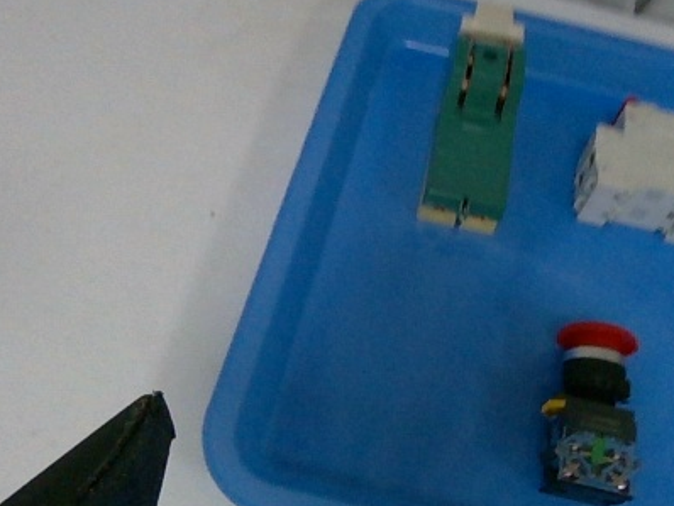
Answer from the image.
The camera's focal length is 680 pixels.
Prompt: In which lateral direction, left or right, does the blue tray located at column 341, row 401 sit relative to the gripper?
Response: left

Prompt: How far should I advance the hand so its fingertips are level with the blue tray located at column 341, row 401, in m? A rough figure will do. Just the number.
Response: 0.16

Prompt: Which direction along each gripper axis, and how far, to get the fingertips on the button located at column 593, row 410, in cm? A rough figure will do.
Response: 9 right, 13 down, 14 forward

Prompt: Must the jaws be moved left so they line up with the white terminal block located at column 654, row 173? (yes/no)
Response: no

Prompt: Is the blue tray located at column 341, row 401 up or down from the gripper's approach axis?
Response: down

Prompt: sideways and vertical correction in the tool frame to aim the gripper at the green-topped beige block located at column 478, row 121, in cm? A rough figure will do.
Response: 5 right, 5 down

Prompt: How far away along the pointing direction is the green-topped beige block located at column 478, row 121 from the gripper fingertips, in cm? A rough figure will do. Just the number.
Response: 28

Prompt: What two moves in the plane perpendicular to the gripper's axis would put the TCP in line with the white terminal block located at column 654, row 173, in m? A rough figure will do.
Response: 0.14 right, 0.07 down

